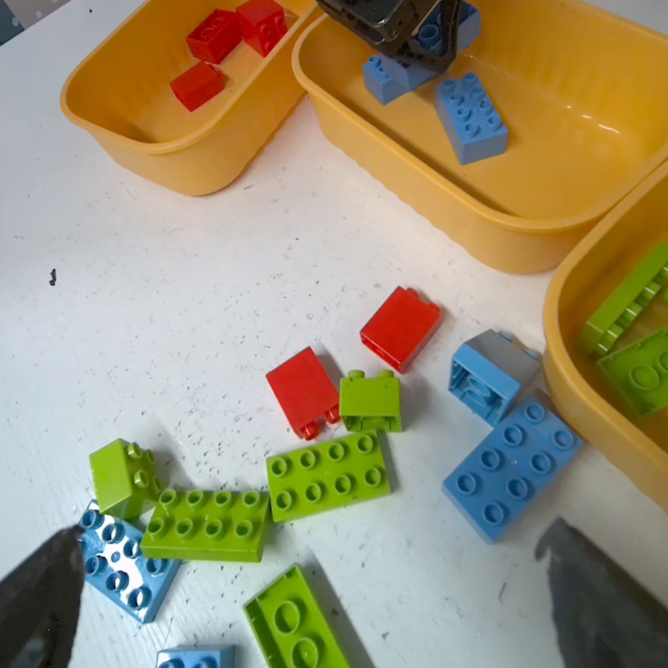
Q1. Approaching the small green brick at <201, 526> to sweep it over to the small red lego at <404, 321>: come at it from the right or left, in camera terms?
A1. left

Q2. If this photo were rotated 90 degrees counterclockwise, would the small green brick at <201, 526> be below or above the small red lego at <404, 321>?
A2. below

